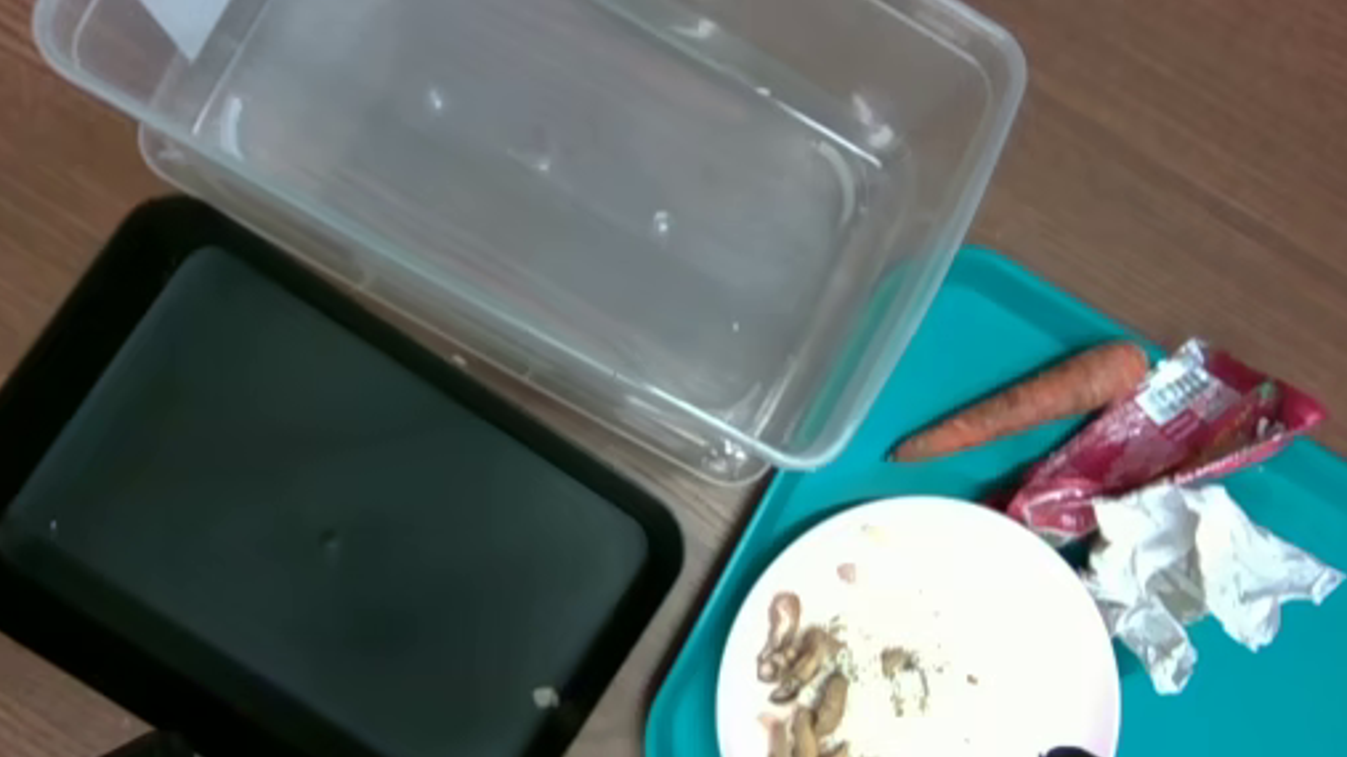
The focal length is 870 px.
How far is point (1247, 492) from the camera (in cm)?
42.5
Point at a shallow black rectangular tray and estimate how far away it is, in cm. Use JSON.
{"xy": [245, 511], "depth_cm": 38.0}
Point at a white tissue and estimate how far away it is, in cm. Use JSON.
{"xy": [1188, 561], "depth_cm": 37.9}
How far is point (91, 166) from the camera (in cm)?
38.2
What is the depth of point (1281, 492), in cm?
42.7
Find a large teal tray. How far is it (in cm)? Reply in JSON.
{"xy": [1308, 739], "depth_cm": 42.2}
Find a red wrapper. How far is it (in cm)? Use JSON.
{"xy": [1212, 418], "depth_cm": 39.7}
